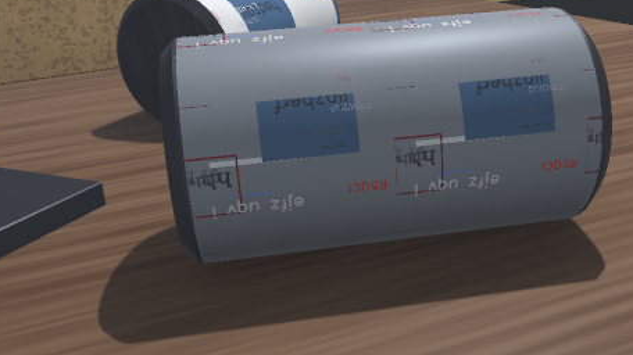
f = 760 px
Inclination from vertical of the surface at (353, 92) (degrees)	37°
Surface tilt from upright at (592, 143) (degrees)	1°
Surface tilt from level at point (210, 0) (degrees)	35°
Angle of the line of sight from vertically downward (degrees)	70°
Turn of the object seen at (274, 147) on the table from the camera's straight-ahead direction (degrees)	85°
